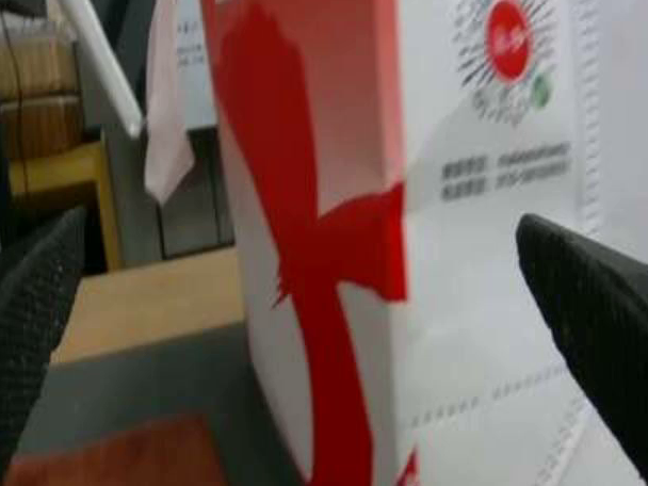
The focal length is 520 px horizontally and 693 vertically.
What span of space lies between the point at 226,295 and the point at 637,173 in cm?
50.3

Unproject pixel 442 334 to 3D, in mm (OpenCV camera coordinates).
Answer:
(42, 25, 200)

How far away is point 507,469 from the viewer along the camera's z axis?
223 mm

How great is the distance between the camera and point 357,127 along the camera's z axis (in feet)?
0.609

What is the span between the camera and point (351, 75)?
18.4 cm

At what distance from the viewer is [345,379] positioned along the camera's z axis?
228 mm

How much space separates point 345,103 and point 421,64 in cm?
2.8

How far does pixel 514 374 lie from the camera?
0.715ft

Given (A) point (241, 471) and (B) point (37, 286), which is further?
(A) point (241, 471)

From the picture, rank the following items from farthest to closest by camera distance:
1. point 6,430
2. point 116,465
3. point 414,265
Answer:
point 116,465 > point 414,265 > point 6,430

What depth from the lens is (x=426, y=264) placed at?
193mm

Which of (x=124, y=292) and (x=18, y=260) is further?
(x=124, y=292)

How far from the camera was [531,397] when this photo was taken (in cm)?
22.4

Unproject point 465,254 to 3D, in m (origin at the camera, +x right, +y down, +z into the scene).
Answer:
(0.051, 0.003, 0.200)

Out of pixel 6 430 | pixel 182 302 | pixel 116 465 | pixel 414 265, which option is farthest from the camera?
pixel 182 302

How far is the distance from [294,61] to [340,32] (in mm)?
33

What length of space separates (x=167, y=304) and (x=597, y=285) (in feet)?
2.041

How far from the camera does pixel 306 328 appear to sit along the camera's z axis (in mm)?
254

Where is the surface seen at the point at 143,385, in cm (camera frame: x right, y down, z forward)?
(-17.2, 10.1, 48.1)

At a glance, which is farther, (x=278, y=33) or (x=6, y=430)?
(x=278, y=33)

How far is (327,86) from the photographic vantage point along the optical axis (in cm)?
19.5

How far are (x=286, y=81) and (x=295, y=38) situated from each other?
0.055 feet
